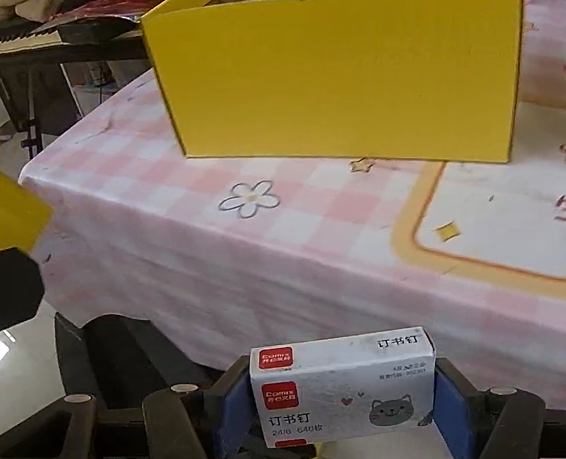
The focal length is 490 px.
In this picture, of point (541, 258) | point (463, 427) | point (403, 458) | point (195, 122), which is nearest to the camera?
point (463, 427)

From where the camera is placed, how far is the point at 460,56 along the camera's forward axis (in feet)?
0.846

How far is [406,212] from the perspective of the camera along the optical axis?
10.93 inches

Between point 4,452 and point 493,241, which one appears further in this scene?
point 493,241

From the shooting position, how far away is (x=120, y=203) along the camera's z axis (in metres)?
0.343

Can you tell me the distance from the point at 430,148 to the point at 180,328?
0.851ft

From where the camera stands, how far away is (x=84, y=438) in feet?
0.237

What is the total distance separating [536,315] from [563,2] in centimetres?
53.5

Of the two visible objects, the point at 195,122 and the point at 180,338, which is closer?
the point at 195,122

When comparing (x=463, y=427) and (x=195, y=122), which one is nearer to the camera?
(x=463, y=427)

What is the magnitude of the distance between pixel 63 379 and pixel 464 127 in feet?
2.420

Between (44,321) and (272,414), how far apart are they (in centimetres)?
142.0

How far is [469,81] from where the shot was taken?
26.5 cm

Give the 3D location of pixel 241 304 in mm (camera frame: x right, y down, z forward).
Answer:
(-28, 50, 331)

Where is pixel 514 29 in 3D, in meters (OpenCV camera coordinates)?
(0.124, -0.112, 0.232)

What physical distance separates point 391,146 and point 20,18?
1020mm

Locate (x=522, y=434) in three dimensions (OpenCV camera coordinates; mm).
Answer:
(39, 34, 70)

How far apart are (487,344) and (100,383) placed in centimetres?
68.2

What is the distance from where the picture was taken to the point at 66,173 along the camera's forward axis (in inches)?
15.43

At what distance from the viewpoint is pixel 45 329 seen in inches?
50.80

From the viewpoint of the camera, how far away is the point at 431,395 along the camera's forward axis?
11.4cm

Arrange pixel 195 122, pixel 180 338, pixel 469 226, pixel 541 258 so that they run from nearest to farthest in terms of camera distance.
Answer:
pixel 541 258 < pixel 469 226 < pixel 195 122 < pixel 180 338

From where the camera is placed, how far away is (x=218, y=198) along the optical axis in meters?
0.321
